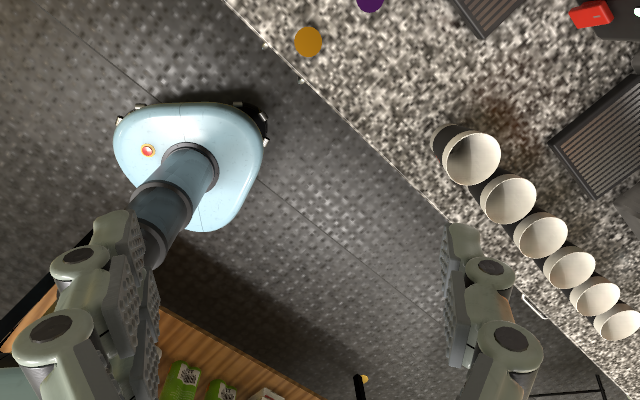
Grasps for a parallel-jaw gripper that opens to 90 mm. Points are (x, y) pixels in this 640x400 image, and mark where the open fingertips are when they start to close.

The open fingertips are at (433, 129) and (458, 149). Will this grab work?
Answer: Yes

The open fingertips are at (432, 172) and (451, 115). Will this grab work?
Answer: No

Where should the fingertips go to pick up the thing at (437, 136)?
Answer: [[429, 162], [470, 117]]

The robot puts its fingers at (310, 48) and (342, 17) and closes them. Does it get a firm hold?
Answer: No

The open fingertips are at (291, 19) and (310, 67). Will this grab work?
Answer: Yes

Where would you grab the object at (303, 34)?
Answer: [[292, 56], [323, 25]]

